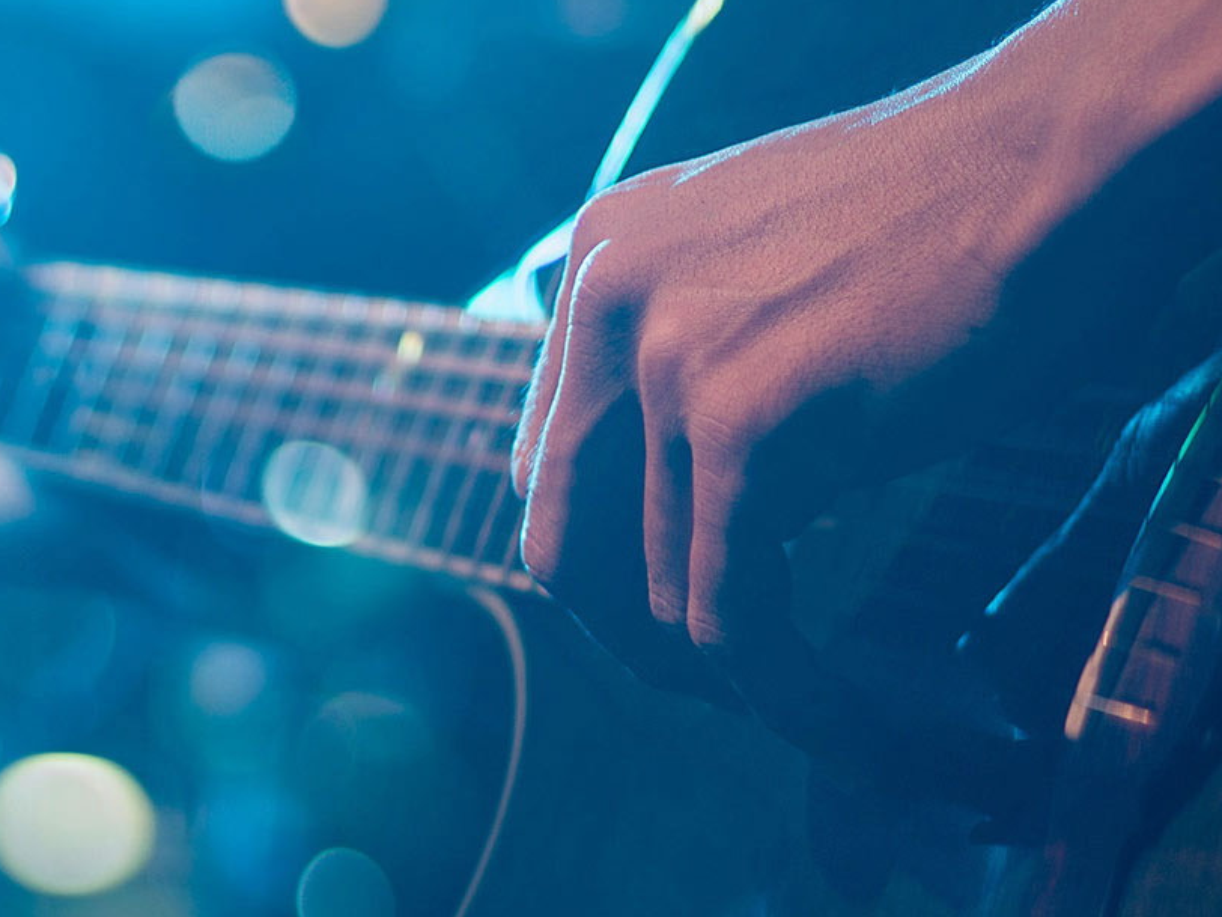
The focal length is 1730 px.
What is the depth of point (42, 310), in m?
0.684
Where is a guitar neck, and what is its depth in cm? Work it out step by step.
Location: (276, 410)
Endpoints: (14, 365), (504, 456)
Size in the image = √((504 - 14)² + (456 - 365)²) = 498 px
Actual size ≈ 16.0 cm
Distance from the camera = focal length · actual size / size in the image = 1730 · 16.0 / 498 = 55.6 cm
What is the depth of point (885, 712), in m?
0.337
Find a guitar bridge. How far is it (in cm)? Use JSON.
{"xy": [1195, 591], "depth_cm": 30.2}
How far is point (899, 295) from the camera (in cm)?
30.2
